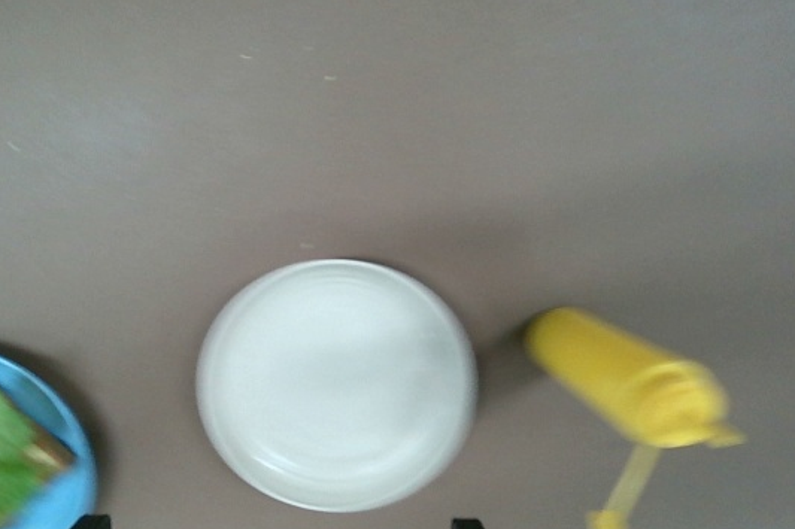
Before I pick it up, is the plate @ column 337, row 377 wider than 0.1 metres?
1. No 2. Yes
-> 2. Yes
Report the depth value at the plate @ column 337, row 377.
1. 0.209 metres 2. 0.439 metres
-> 2. 0.439 metres
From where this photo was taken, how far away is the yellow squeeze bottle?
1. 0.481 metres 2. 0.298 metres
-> 2. 0.298 metres
